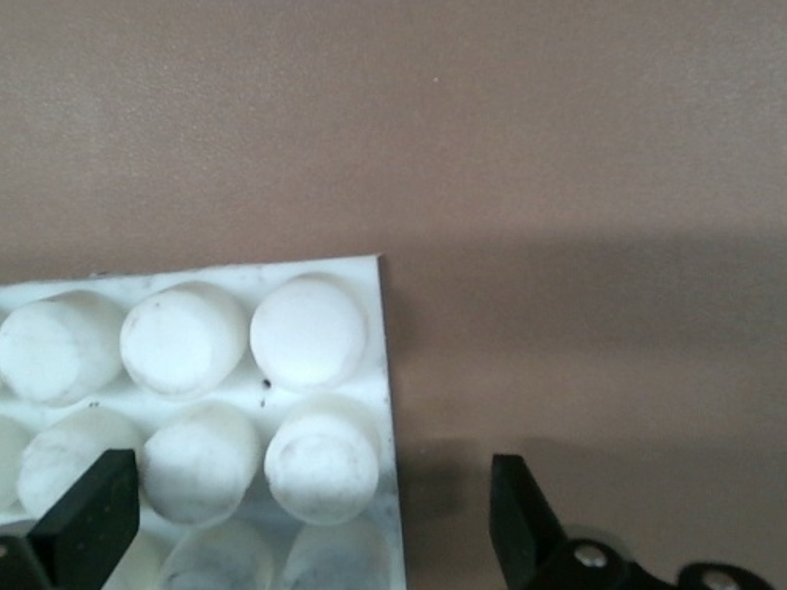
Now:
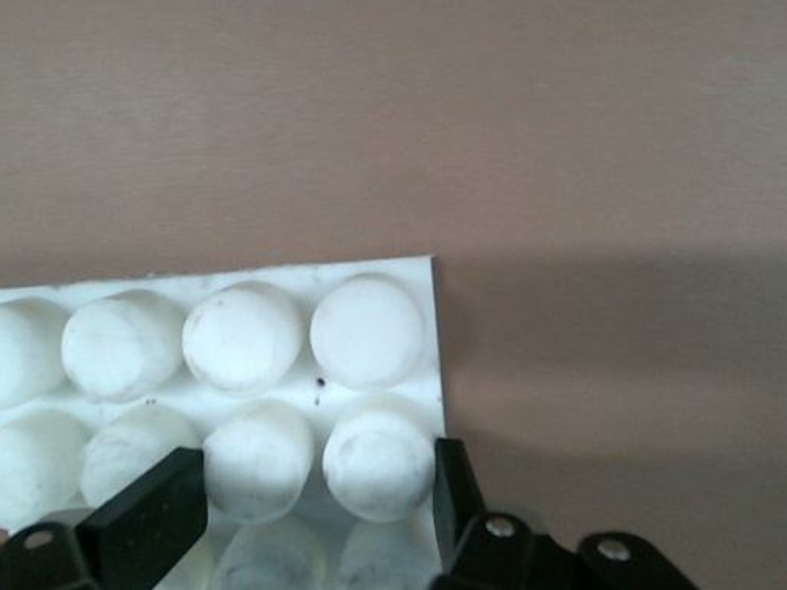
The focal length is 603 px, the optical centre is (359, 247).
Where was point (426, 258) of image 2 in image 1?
[372, 257]
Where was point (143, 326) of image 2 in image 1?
[80, 328]
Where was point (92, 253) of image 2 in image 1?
[35, 253]
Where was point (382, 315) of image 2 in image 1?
[322, 315]
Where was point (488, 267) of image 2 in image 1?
[436, 263]
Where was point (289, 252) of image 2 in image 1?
[235, 250]
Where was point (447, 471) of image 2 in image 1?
on the gripper
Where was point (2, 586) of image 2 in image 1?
on the gripper
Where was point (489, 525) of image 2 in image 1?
on the gripper
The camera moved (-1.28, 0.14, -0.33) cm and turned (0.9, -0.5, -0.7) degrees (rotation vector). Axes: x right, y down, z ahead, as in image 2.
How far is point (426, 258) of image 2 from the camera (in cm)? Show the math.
In image 1: (372, 257)
Lens distortion: small
Corrected for the turn = (372, 257) rotated by (-0.9, 0.5, 0.7) degrees = (377, 267)
Shift in x = 377 − 426 = -49 px
Pixels from centre = 377 − 359 = 18 px
Depth = (focal length × move right − pixels from centre × move ahead) ÷ shift = (603 × (-1.28) − 18 × (-0.33)) ÷ (-49) = (-771.84 − (-5.94)) ÷ (-49) = -765.9 ÷ (-49) = 15.6 cm
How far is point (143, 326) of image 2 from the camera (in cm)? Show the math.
In image 1: (80, 328)
Lens distortion: small
Corrected for the turn = (80, 328) rotated by (-0.9, 0.5, 0.7) degrees = (85, 334)
Shift in x = 85 − 143 = -58 px
Pixels from centre = 85 − 359 = -274 px
Depth = (focal length × move right − pixels from centre × move ahead) ÷ shift = (603 × (-1.28) − (-274) × (-0.33)) ÷ (-58) = (-771.84 − 90.42) ÷ (-58) = -862.26 ÷ (-58) = 14.9 cm
